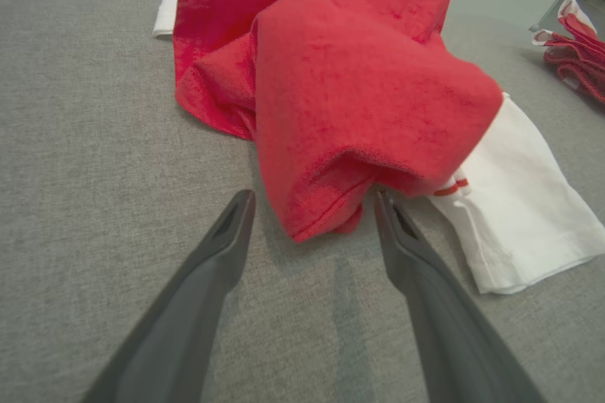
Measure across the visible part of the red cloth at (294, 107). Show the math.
True size ≈ 14.0 cm
Edges: (183, 107), (499, 107)
Size in pixels = 499 - 183 = 316 px
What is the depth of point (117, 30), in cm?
19.7
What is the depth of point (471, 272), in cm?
14.7
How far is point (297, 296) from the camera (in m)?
0.121
